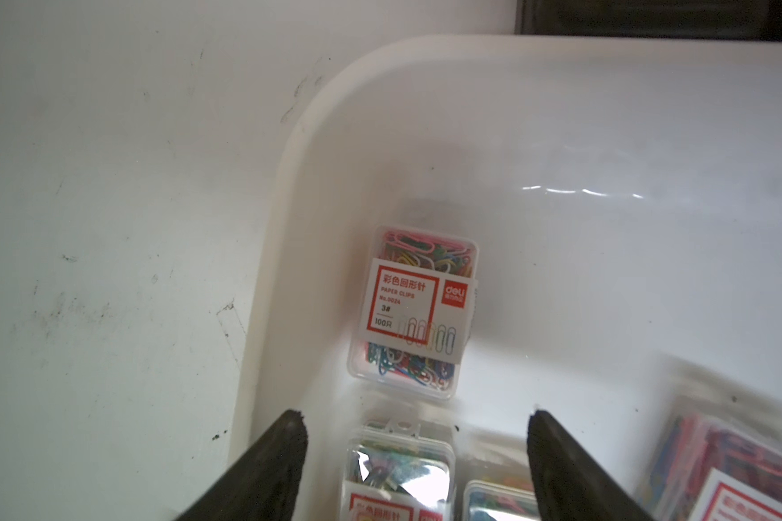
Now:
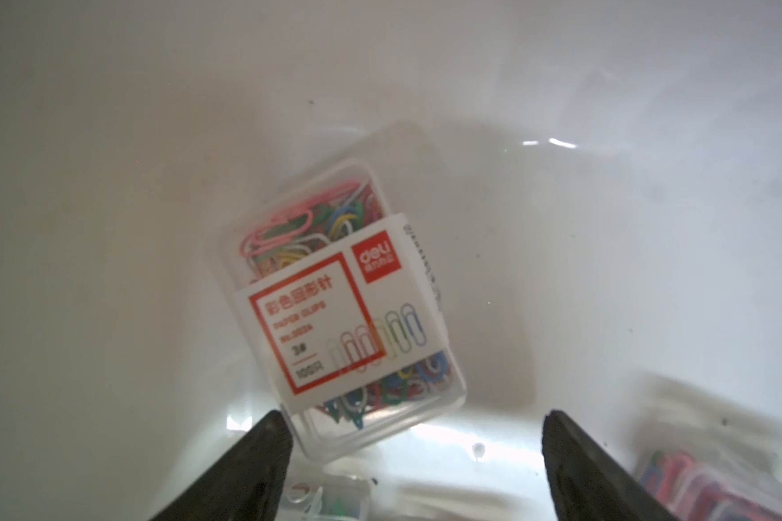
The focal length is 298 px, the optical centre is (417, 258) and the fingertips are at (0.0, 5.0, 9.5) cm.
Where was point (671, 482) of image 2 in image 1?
[690, 438]
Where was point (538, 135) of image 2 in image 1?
[579, 187]
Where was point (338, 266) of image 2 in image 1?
[433, 284]
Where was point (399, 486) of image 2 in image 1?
[475, 434]
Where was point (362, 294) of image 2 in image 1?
[435, 306]
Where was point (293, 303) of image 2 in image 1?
[399, 284]
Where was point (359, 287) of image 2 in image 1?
[436, 301]
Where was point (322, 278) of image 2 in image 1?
[421, 283]
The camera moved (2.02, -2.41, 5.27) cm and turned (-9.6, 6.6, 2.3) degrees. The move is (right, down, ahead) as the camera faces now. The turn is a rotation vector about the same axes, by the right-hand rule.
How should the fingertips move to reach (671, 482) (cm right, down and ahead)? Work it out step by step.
Same point in image 1: (690, 438)
Lens distortion: small
Without the rotation = (690, 438) rotated by (9.6, -6.6, -2.3) degrees = (621, 355)
Shift in y = 355 − 482 = -127 px
Pixels from centre = 355 − 258 = 97 px
Depth = (focal length × move down − pixels from centre × move ahead) / shift = (298 × (-2.41) − 97 × 5.27) / (-127) = (-718.18 − 511.19) / (-127) = -1229.37 / (-127) = 9.7 cm
Right of the camera ≈ 8.3 cm
Down from the camera ≈ 6.8 cm
Offset = (right, down, depth) − fingertips = (8.3, 6.8, 9.7) − (0.0, 5.0, 9.5) = (8.3, 1.8, 0.2) cm
Between the fingers? no
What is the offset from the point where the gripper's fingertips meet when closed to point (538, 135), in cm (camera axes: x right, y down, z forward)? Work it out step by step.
Same point in image 1: (579, 187)
Lens distortion: small
Without the rotation = (579, 187) rotated by (9.6, -6.6, -2.3) degrees = (541, 131)
Shift in y = 131 − 135 = -4 px, too small to triangulate
Estimated depth ≈ 8.7 cm
Right of the camera ≈ 3.5 cm
Down from the camera ≈ -3.3 cm
Offset = (right, down, depth) − fingertips = (3.5, -3.3, 8.7) − (0.0, 5.0, 9.5) = (3.5, -8.3, -0.8) cm
Between the fingers? no
